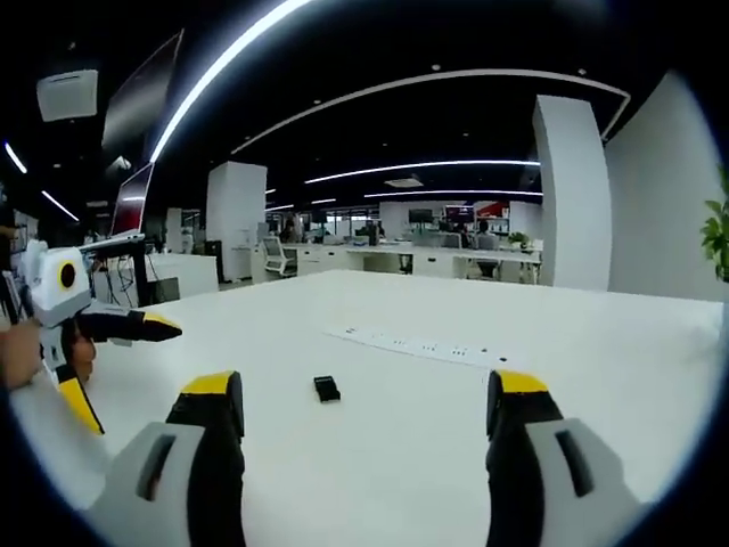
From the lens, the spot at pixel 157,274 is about 141.6 cm away.
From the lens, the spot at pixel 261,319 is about 43.3 cm away.
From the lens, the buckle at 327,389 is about 22.0 cm away.
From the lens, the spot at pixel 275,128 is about 321.5 cm away.
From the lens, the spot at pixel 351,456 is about 14.1 cm away.
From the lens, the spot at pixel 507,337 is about 32.4 cm away.
